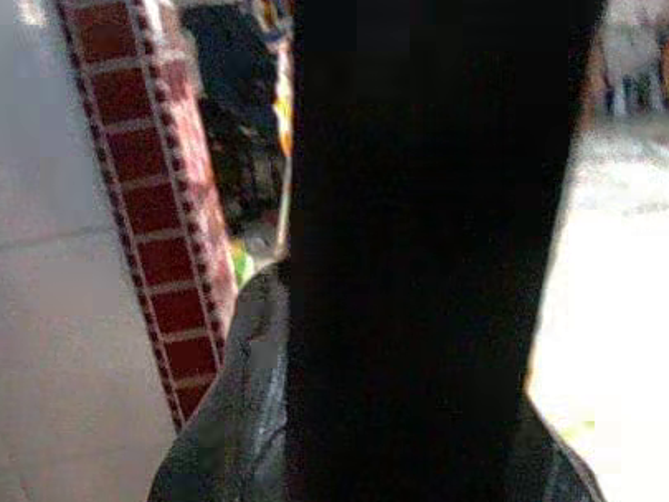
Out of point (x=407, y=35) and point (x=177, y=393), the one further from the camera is point (x=177, y=393).
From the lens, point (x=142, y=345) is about 64 cm away.
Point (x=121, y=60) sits 55 cm from the camera.
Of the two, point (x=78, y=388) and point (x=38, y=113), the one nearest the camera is point (x=38, y=113).
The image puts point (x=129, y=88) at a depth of 56 cm.
